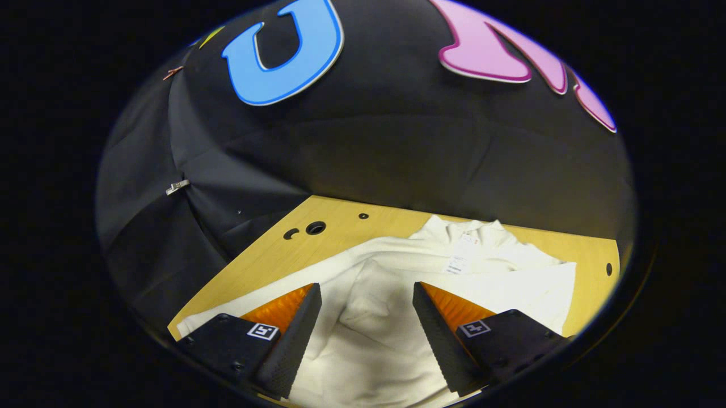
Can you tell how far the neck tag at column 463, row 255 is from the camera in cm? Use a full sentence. Looking through the camera, the neck tag at column 463, row 255 is about 28.4 cm away.
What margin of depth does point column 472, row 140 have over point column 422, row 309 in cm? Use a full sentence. Point column 472, row 140 is more remote from the camera than point column 422, row 309 by 10.4 cm.
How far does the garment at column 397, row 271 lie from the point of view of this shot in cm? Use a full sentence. The garment at column 397, row 271 has a depth from the camera of 26.8 cm.
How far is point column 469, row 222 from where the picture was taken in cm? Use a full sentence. Measured from the camera, point column 469, row 222 is 35.1 cm away.
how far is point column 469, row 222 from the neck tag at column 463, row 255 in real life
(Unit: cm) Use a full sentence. A string stretched from the neck tag at column 463, row 255 to point column 469, row 222 would measure 10.4 cm.
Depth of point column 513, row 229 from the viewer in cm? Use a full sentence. Seen from the camera, point column 513, row 229 lies at a depth of 31.3 cm.
